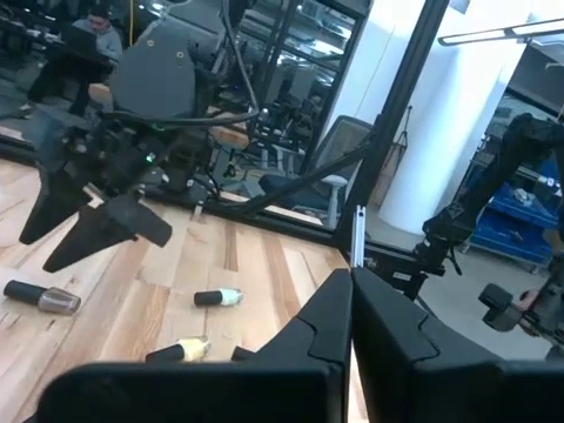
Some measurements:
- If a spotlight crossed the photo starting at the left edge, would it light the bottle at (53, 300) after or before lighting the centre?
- Before.
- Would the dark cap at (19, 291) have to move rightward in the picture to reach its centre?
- Yes.
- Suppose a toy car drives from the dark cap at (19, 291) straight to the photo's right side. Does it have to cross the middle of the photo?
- Yes.
